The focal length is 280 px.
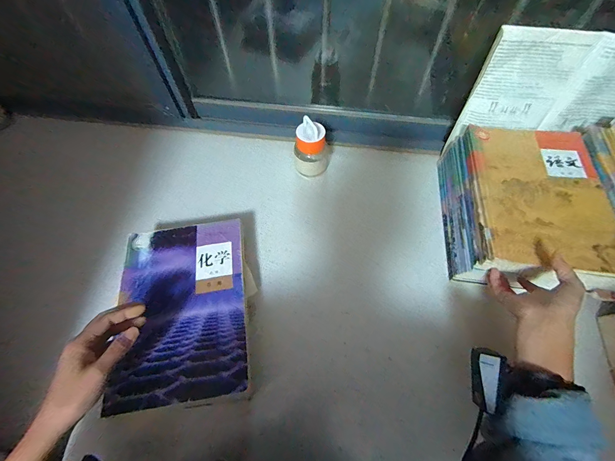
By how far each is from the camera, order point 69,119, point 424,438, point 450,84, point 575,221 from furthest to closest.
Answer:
point 69,119 > point 450,84 > point 575,221 > point 424,438

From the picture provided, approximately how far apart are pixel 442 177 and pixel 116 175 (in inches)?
31.98

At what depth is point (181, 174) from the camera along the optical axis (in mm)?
709

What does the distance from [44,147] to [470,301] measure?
1.031 metres

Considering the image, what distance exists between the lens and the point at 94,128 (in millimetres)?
756

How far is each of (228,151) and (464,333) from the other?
65.4cm

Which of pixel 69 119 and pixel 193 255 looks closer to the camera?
pixel 193 255

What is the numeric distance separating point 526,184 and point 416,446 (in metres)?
0.474

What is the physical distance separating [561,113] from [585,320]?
1.348ft

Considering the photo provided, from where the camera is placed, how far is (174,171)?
72.1 cm

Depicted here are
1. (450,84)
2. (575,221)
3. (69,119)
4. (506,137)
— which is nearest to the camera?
(575,221)

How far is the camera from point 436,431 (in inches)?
16.49

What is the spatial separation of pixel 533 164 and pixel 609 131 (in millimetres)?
146

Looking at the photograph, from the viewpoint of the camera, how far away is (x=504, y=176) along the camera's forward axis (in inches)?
20.36

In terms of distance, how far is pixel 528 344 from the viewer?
0.347 m

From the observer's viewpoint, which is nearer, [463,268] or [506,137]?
[463,268]

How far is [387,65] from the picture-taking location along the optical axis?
64.9cm

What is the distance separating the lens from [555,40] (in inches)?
19.61

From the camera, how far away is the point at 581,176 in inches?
20.22

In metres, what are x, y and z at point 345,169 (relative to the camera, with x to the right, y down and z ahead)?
(0.089, -0.144, 0.672)

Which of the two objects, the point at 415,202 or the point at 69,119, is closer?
the point at 415,202

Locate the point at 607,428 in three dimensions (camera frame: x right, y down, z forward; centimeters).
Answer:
(47.5, 31.3, 45.1)

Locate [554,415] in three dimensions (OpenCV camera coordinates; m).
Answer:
(0.257, 0.192, 0.296)
